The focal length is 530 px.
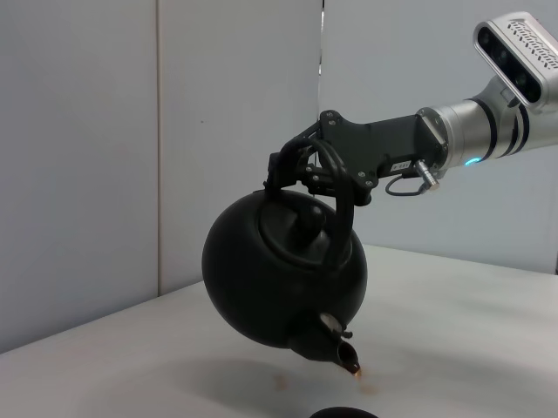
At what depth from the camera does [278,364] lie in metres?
0.469

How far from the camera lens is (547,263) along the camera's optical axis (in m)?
0.797

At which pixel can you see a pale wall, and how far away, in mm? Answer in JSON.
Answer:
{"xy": [236, 131], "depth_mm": 732}

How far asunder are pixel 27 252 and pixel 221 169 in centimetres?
28.8

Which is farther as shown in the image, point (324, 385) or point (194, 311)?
point (194, 311)

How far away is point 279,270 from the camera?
0.332m

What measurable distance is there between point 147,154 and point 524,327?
44.9 centimetres

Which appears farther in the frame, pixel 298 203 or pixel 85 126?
pixel 85 126

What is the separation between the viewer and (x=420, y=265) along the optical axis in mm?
817

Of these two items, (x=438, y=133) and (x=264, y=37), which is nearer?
(x=438, y=133)

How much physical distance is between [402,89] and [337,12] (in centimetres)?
17.3

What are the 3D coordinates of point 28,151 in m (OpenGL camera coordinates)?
(-0.218, 0.053, -0.477)

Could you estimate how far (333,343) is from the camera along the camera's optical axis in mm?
323

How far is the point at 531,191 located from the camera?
79.3 cm

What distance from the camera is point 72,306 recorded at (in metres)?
0.542

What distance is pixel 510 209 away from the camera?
0.811 metres

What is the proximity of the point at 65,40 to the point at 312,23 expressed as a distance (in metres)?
0.486

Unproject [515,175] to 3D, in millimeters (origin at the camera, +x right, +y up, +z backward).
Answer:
(361, 53, -799)

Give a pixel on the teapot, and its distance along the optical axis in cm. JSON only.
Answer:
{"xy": [283, 279], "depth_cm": 33.1}
